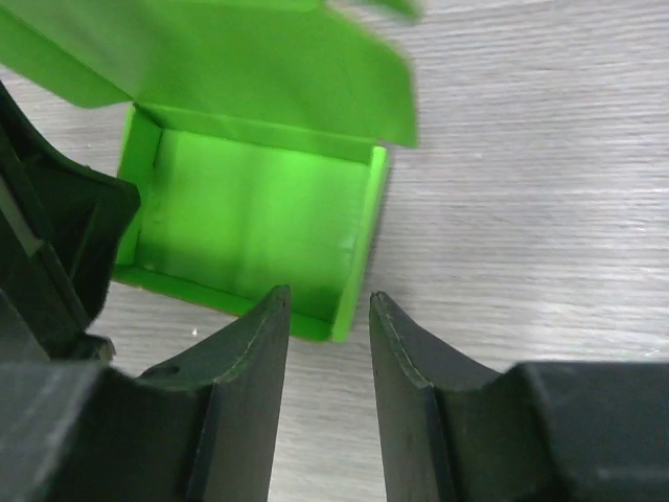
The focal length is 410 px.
The box at (x=251, y=220) — depth in mm? A rough figure will do. Just the number.

199

Which object, pixel (x=127, y=335) or pixel (x=558, y=301), has more distance to the camera?

pixel (x=127, y=335)

Find the distance between the box at (x=251, y=220) and pixel (x=558, y=301). Report lengths in mm. A rough figure will do. Just the number.

141

